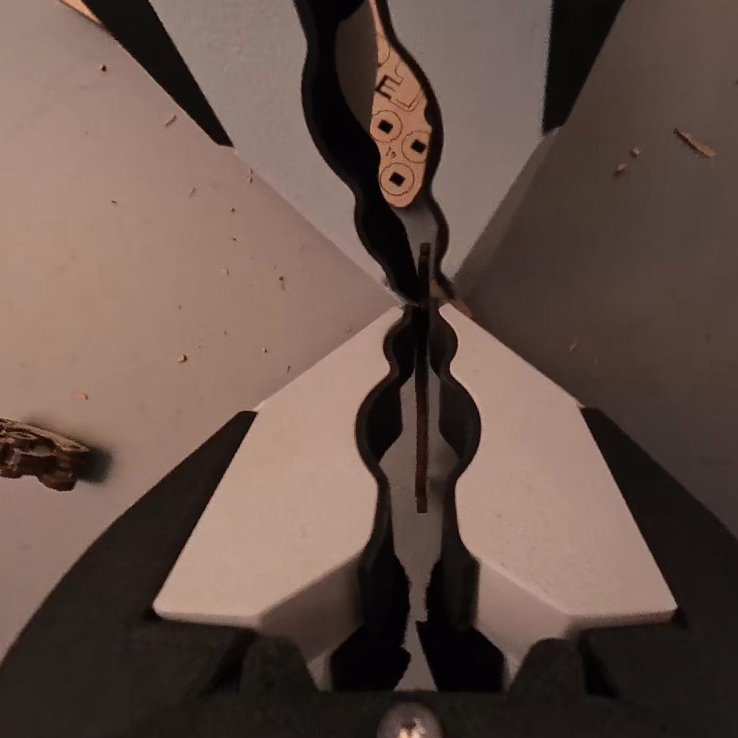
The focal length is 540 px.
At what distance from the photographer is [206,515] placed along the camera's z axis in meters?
0.08

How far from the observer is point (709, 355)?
153mm

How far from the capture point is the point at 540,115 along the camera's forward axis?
90mm

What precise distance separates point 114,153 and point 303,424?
0.448ft

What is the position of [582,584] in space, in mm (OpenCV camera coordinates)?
(27, 26, 65)

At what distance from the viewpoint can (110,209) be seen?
0.18 m

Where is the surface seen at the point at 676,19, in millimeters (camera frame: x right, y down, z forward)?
(98, -111, 158)

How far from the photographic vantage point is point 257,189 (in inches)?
6.92

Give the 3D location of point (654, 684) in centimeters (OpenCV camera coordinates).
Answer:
(3.1, 3.3, 5.5)

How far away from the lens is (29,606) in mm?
179

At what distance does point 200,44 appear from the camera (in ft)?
0.31

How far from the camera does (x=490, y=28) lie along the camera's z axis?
8.0cm

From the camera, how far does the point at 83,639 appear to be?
0.220 ft
